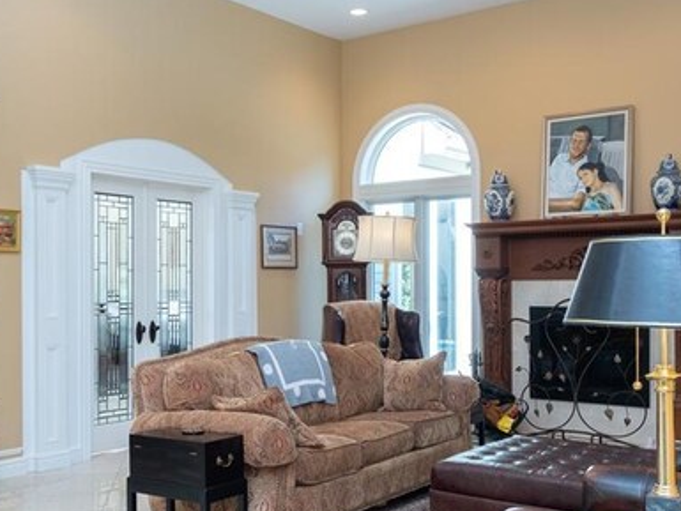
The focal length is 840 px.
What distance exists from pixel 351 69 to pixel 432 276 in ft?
7.51

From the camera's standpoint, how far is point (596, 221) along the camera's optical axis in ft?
22.4

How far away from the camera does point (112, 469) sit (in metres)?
5.70

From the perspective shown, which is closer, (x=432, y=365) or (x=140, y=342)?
(x=432, y=365)

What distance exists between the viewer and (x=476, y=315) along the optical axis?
777 cm

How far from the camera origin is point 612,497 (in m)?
2.75

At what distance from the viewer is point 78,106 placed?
6.05m

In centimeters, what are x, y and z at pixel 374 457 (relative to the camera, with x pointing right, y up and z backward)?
(17, -105, -436)

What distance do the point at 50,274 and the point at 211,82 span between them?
7.74 feet

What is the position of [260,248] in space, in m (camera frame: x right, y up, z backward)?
(-0.73, 0.06, -7.63)

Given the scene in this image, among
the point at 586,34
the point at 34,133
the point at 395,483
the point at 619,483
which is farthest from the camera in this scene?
the point at 586,34

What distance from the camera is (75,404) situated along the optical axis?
19.4ft

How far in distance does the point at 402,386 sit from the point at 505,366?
91.4 inches

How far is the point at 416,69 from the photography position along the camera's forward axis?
26.8 feet

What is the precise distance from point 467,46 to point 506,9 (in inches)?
18.1

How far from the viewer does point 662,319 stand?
5.86 ft

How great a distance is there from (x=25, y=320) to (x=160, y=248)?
145 cm

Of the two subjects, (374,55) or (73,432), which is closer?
(73,432)

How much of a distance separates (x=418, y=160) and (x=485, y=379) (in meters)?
2.28

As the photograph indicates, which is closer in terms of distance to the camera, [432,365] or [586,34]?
[432,365]

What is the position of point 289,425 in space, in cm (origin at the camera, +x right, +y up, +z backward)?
(-24, -79, -389)

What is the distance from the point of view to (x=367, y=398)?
519cm

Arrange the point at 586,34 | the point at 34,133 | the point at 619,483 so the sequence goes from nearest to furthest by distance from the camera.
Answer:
the point at 619,483 < the point at 34,133 < the point at 586,34
